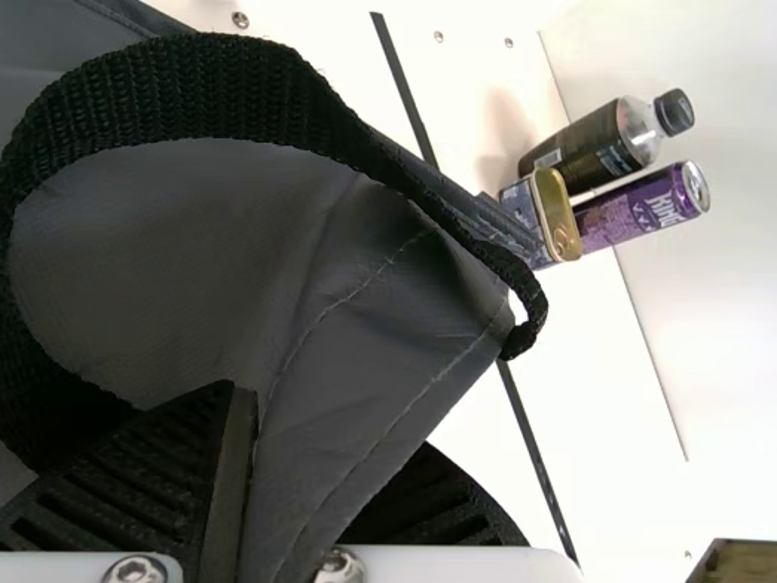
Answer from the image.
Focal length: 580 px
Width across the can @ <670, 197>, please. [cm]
Roughly 5.3 cm
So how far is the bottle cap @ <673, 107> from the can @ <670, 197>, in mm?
Roughly 82 mm
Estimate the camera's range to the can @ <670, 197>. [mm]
Roughly 550 mm
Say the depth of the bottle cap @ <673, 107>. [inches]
Roughly 21.3 in
